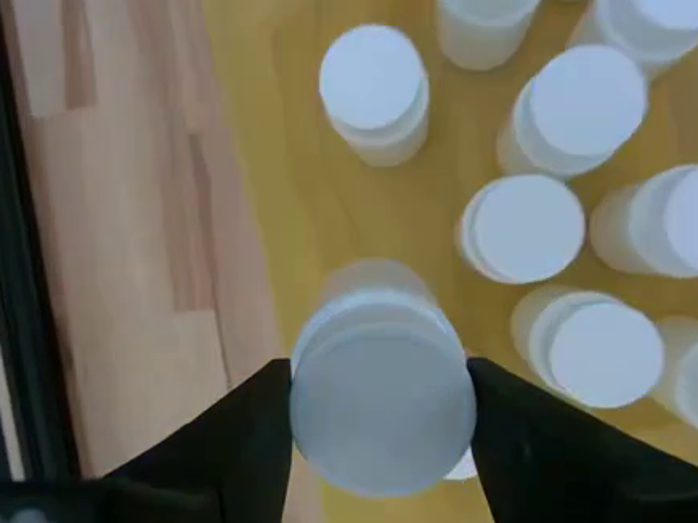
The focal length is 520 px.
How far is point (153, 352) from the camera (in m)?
0.277
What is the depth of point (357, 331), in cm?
9.5
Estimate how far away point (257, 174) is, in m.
0.260
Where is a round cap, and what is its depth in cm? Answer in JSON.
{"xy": [371, 69], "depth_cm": 17.8}
